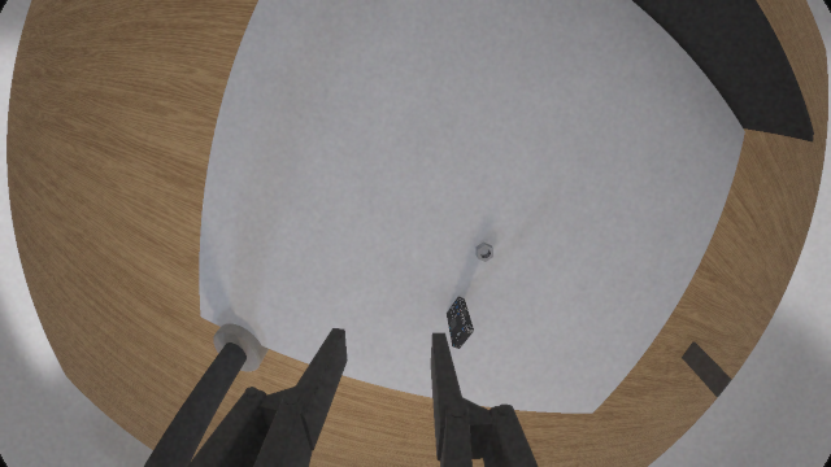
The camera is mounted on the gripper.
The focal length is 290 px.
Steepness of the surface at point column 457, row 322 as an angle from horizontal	90 degrees
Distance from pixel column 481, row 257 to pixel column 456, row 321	8.1 cm
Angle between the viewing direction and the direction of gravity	19 degrees
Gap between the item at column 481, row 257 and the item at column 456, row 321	5.9 cm
